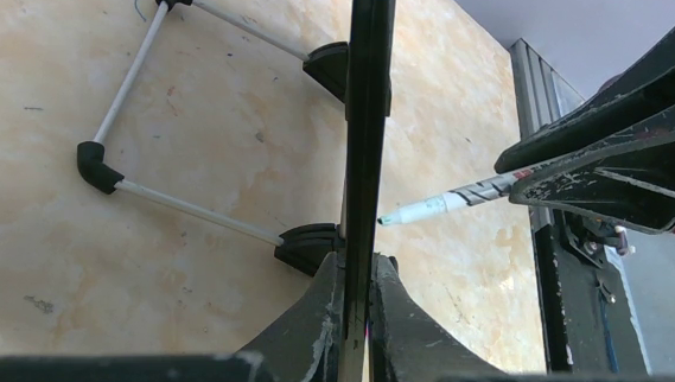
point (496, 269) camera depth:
398 mm
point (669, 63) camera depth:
207 mm
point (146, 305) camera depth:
215 mm
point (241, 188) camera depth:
281 mm
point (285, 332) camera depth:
95 mm
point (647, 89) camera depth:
211 mm
